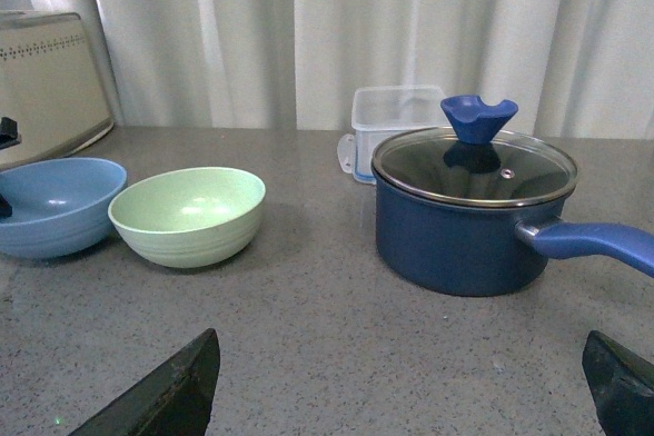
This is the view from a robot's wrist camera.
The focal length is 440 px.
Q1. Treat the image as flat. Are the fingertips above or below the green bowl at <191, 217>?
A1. Below.

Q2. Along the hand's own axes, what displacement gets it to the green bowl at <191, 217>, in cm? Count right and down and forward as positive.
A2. [-17.7, 13.3, 32.5]

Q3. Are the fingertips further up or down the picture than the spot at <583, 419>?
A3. Up.

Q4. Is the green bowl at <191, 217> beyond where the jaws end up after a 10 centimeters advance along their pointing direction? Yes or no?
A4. Yes.

